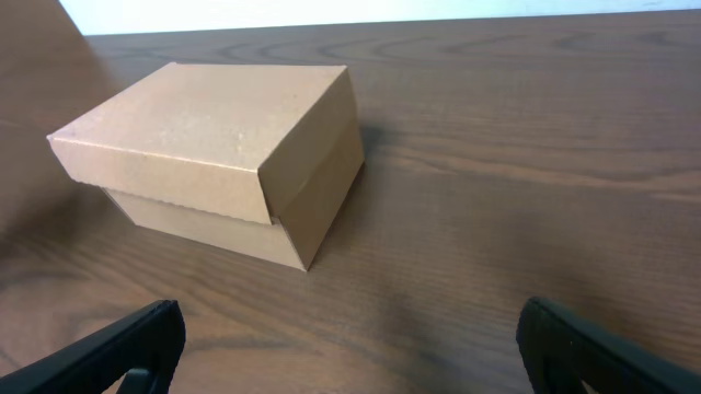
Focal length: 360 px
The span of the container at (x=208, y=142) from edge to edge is 15.8 centimetres.
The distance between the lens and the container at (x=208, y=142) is 22.3 centimetres.
